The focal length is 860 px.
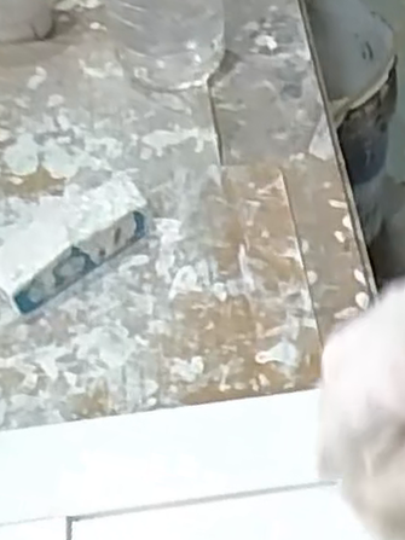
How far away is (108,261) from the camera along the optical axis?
403 millimetres

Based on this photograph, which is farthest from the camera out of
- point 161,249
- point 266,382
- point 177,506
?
point 161,249

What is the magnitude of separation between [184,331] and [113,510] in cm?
8.7

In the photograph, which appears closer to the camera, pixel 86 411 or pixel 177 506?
pixel 177 506

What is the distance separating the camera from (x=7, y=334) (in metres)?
0.388

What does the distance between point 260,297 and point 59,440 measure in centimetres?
10.5

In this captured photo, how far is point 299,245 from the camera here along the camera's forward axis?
397 millimetres

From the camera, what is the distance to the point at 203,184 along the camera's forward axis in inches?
16.85

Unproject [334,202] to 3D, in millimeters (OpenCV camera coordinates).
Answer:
(64, -33, 416)

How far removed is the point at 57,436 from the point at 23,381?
0.140 ft

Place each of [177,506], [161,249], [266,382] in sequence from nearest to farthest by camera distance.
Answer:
[177,506]
[266,382]
[161,249]

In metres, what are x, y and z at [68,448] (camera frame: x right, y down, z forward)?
(-0.050, 0.068, 0.334)

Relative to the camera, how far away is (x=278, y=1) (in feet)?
1.693

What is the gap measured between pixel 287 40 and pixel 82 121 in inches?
4.92

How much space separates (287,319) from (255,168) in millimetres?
93

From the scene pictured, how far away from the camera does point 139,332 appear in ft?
1.239

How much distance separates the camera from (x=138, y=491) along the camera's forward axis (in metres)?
0.321

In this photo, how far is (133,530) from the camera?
0.313m

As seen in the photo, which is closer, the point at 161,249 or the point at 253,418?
the point at 253,418

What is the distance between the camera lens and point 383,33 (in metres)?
1.198

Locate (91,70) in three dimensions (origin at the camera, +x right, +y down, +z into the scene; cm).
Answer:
(-6.0, -10.9, 49.2)

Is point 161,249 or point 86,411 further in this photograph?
point 161,249

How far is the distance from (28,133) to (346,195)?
0.168 meters
